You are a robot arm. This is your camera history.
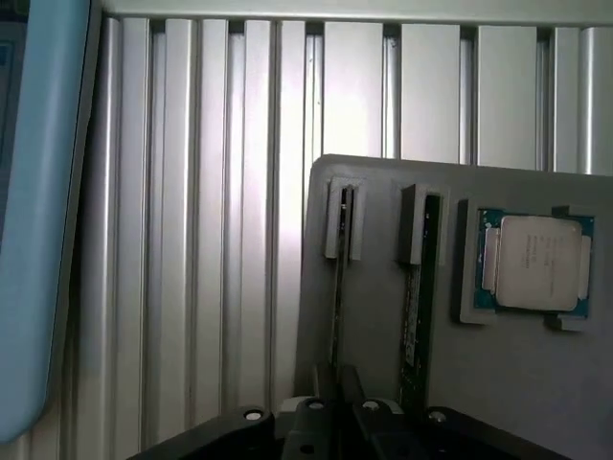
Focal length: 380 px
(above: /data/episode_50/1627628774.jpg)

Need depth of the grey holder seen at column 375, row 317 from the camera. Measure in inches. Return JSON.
{"value_in": 7.1}
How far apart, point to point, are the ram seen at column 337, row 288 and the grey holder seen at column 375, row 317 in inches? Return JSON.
{"value_in": 0.9}
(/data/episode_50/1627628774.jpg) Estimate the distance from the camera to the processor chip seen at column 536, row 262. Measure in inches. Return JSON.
{"value_in": 6.6}
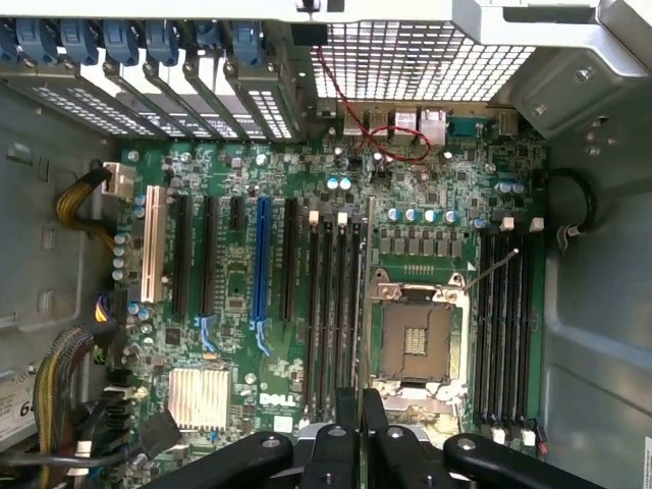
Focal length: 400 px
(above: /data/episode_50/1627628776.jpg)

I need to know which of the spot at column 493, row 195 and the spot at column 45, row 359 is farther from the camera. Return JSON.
{"value": "spot at column 493, row 195"}
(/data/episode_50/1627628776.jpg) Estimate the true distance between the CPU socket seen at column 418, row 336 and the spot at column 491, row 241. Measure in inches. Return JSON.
{"value_in": 3.5}
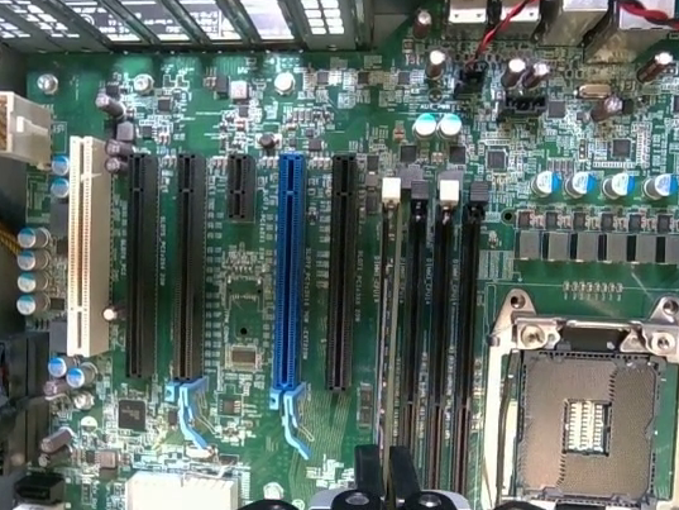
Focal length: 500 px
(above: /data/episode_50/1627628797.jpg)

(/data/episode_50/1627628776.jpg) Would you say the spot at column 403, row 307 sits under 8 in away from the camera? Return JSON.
{"value": false}
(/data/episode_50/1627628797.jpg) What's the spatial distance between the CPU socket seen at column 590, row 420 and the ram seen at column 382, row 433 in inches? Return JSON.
{"value_in": 3.2}
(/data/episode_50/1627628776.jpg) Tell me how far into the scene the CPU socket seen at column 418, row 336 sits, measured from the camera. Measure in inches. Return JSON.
{"value_in": 11.7}
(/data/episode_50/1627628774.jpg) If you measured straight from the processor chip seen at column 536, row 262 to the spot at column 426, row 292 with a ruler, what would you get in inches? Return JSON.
{"value_in": 2.1}
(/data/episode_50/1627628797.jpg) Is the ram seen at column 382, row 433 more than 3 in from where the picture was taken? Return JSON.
{"value": true}
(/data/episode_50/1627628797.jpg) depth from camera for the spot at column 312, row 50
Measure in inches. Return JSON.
{"value_in": 7.9}
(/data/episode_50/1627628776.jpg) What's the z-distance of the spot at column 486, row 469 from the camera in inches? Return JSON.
{"value_in": 3.4}
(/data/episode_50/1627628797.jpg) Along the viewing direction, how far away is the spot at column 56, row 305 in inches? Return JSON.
{"value_in": 8.3}
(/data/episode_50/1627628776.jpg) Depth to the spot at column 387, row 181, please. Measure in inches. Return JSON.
{"value_in": 11.8}
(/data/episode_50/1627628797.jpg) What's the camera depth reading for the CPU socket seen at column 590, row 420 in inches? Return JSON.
{"value_in": 7.4}
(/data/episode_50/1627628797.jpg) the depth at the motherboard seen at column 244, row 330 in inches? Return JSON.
{"value_in": 8.0}
